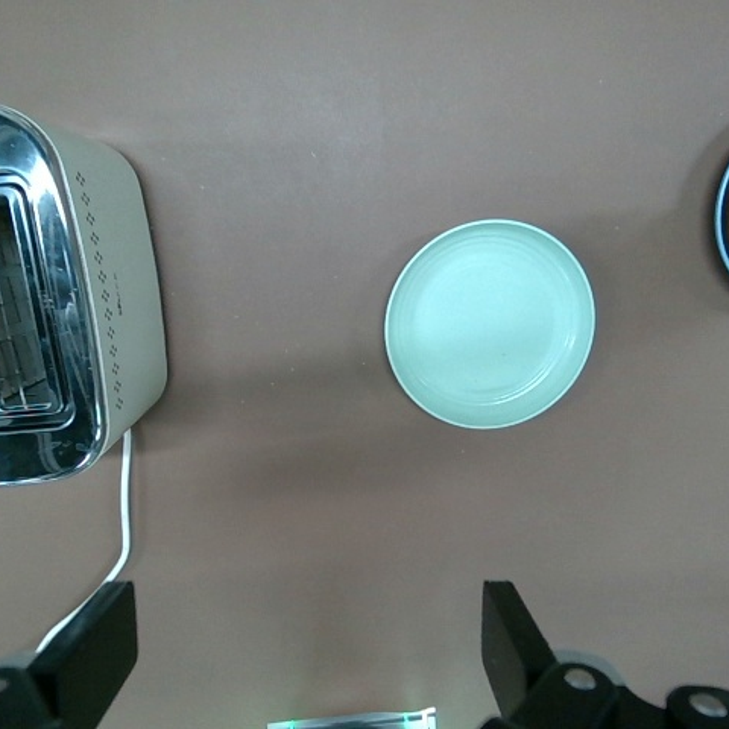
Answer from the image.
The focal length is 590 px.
Q: Is a small rightward camera yaw a good way to centre the toaster?
A: no
Q: If a printed copy of the photo were rotated by 180 degrees once, where would the toaster be, left or right?
A: right
